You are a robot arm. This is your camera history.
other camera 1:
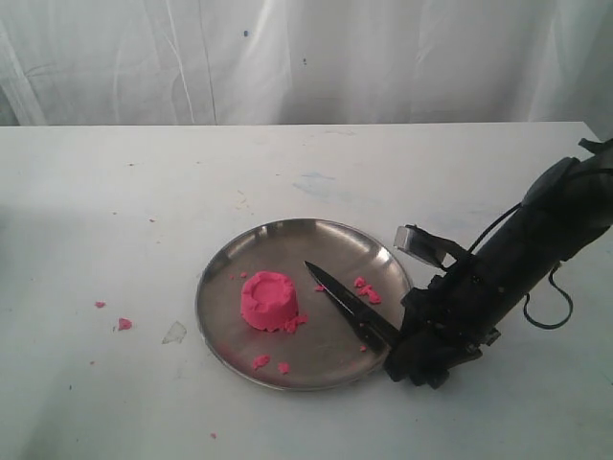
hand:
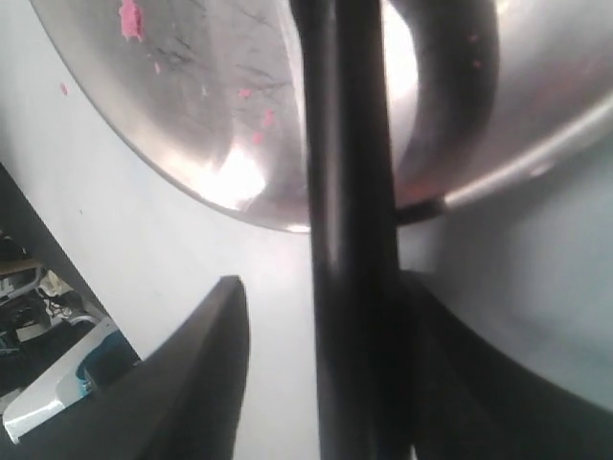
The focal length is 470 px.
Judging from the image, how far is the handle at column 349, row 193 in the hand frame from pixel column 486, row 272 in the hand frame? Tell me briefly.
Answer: 4.3 centimetres
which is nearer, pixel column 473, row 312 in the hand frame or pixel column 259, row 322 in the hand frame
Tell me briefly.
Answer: Pixel column 473, row 312 in the hand frame, it seems.
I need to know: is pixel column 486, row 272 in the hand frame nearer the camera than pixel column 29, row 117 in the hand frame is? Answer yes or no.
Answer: yes
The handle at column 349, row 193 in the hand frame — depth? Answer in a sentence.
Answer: It's 9.1 centimetres away.
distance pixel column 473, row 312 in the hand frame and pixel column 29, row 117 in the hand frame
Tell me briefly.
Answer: About 30.7 centimetres apart.
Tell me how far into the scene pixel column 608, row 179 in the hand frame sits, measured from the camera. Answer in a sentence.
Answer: Its depth is about 8.8 centimetres.
